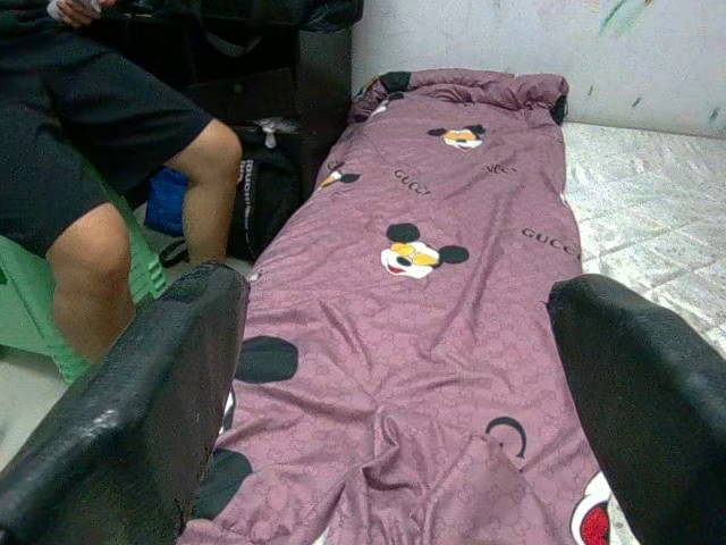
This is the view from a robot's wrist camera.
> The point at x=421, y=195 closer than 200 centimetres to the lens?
yes
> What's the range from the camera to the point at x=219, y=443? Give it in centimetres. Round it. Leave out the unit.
44
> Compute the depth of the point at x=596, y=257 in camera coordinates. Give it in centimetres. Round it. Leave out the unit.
75
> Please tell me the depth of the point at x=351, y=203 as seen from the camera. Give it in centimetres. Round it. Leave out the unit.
83
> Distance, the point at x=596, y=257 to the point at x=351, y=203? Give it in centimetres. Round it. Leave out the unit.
42
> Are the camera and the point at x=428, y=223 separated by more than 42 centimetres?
yes
